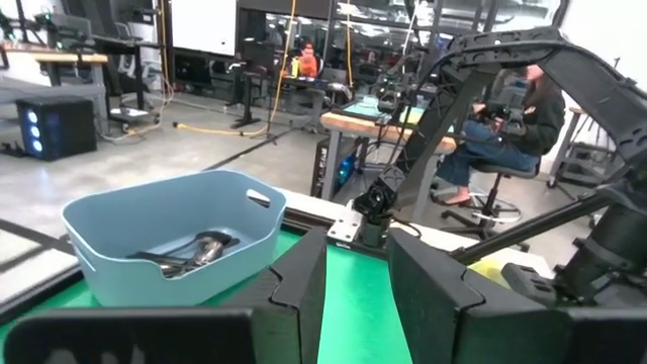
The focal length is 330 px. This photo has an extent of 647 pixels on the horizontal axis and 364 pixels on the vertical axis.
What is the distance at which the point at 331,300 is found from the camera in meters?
0.490

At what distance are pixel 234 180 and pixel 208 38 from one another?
4996 millimetres

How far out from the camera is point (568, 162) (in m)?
3.748

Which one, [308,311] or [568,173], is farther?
[568,173]

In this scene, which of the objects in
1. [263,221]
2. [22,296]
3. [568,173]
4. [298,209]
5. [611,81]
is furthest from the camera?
[568,173]

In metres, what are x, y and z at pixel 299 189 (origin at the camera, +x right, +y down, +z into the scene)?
(-0.234, 0.038, 2.831)

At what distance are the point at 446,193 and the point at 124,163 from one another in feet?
8.998

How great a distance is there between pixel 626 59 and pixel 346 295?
4840mm

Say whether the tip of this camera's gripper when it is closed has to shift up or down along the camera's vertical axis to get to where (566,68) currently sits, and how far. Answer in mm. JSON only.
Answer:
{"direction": "up", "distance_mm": 152}

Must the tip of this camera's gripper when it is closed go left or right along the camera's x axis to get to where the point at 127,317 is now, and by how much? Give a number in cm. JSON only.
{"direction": "left", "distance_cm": 3.2}

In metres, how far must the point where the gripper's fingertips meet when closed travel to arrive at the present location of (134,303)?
0.361

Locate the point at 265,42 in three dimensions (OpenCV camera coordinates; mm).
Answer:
(-716, -1654, 3793)

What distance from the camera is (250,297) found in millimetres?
62

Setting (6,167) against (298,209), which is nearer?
(298,209)

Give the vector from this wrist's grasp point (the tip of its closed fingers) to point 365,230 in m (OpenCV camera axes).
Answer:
(0.063, 0.066, 0.513)

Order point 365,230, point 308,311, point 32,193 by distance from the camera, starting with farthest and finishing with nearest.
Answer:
point 32,193, point 365,230, point 308,311

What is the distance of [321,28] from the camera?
419.7cm

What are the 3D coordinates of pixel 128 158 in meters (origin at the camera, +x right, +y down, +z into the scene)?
(-1.790, -0.243, 2.936)

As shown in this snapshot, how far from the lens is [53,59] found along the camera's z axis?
260.2cm

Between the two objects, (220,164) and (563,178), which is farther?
(563,178)

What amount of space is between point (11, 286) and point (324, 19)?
13.260ft

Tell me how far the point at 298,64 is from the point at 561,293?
376.7 centimetres

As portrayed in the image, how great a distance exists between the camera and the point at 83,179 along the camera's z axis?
242.7cm

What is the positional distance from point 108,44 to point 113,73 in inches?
17.42

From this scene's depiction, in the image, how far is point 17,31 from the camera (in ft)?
9.258

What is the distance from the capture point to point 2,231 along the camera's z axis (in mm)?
1758

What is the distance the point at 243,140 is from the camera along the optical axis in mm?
3917
